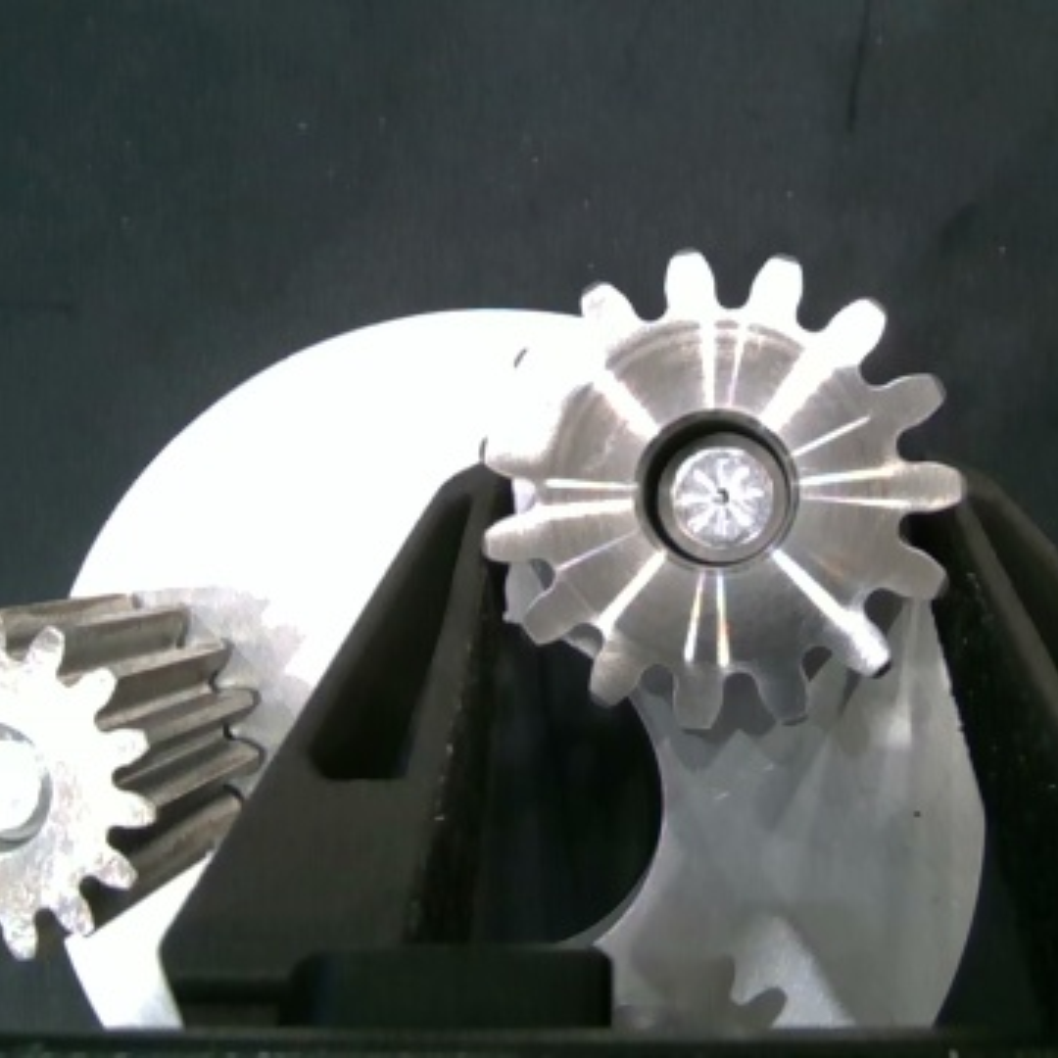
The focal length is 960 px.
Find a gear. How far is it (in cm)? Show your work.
Pixel: (721, 483)
Opposite edges: (601, 634), (883, 311)
Size in the image = sqrt((883 - 601)^2 + (634 - 311)^2) = 429 px
Physical size: about 4.3 cm
Depth = focal length * physical size / size in the image = 960 * 4.3 / 429 = 9.6 cm
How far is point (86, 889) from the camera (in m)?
0.113
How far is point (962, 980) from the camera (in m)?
0.135
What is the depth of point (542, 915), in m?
0.140
